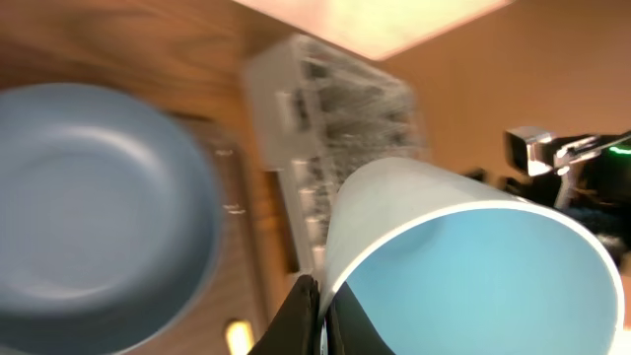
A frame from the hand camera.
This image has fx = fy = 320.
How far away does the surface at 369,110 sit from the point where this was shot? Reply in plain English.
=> The range from the camera to the surface at 369,110 is 71.3cm.
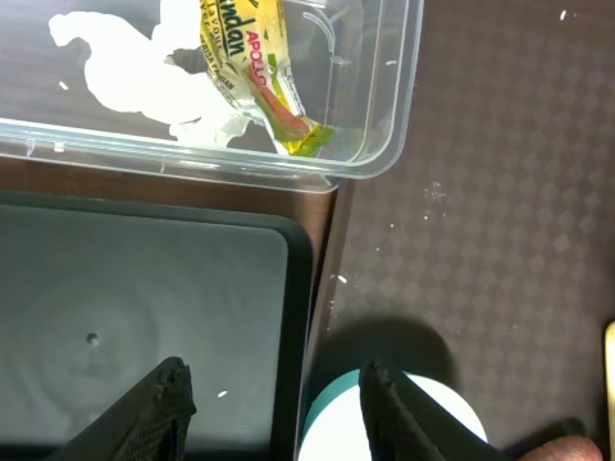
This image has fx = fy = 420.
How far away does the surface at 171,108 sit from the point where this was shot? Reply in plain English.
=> The range from the camera to the surface at 171,108 is 23.6cm.
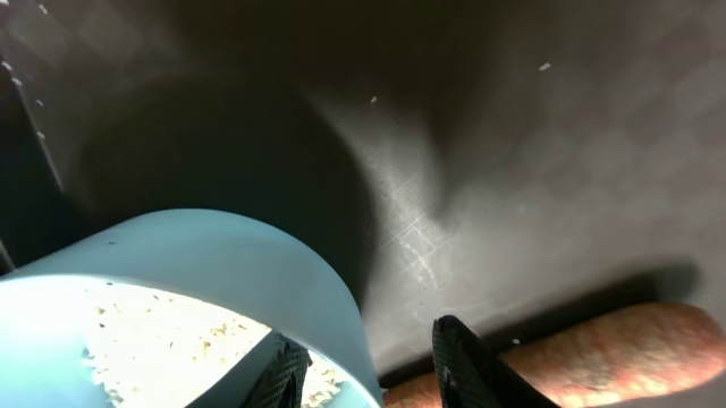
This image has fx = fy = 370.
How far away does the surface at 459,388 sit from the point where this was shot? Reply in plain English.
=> The range from the camera to the surface at 459,388 is 7.2cm.
